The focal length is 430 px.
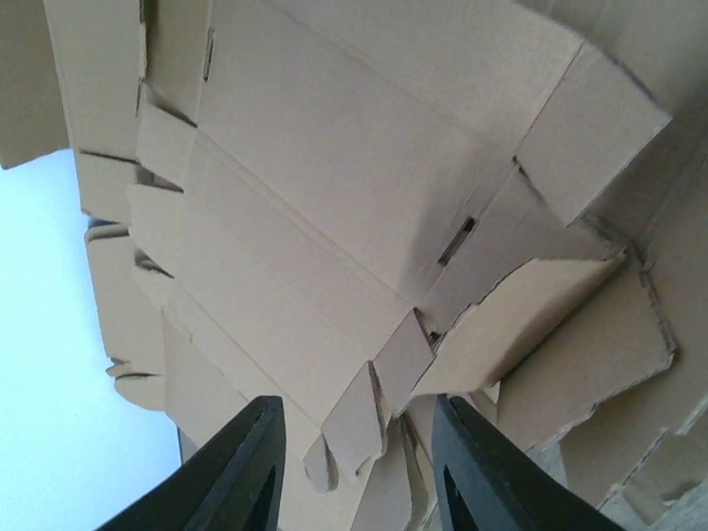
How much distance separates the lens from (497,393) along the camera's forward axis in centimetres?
20.1

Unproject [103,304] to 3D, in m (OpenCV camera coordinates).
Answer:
(-0.229, 0.036, 0.396)

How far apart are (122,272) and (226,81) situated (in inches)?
8.74

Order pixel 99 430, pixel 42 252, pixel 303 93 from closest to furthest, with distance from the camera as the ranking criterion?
pixel 303 93 < pixel 42 252 < pixel 99 430

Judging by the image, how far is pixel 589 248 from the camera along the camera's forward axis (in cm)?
16.1

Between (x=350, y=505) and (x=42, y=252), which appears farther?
(x=42, y=252)

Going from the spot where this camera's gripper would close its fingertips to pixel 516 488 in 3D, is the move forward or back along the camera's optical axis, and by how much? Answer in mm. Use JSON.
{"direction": "back", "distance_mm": 38}

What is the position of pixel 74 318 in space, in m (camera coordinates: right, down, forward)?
(-0.258, 0.049, 0.398)

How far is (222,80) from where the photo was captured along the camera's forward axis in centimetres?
24.3

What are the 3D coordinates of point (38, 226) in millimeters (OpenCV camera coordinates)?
(-253, -32, 345)

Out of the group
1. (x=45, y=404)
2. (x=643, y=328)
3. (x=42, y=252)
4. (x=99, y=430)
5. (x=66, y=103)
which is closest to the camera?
(x=643, y=328)

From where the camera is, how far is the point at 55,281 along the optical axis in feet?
1.219

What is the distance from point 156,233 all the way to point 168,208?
3.2cm

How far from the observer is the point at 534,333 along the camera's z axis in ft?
0.574

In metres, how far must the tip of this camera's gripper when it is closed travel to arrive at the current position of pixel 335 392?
0.195

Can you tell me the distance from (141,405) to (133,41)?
0.376 m

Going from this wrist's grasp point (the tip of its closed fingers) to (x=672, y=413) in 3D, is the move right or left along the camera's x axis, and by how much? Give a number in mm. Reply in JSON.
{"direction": "right", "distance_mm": 83}

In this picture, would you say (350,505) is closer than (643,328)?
No

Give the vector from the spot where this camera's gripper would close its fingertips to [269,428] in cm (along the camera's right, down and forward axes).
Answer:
(-1.8, -0.1, -0.8)

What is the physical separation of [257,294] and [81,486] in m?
0.366

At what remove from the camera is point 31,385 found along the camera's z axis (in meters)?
0.385

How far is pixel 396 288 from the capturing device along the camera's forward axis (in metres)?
0.229

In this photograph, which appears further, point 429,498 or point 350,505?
point 350,505

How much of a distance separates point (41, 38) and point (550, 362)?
0.353 metres

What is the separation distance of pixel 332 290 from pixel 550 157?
141mm

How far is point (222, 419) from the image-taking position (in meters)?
0.412

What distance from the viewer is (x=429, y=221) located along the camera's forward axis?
202 millimetres
